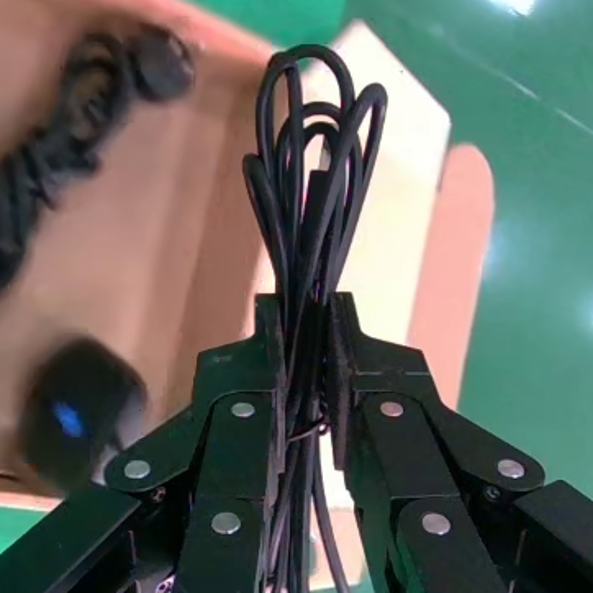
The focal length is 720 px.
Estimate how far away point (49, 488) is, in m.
0.327
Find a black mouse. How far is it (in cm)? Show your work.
Location: (87, 397)
Edge pixels: (33, 467), (124, 361)
Size in pixels = √((124 − 33)² + (467 − 361)²) = 140 px
Real size ≈ 6.4 cm
Distance from the camera = focal length × real size ÷ size in pixels = 720 × 6.4 ÷ 140 = 32.9 cm
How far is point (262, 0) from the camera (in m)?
0.413
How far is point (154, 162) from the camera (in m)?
0.377
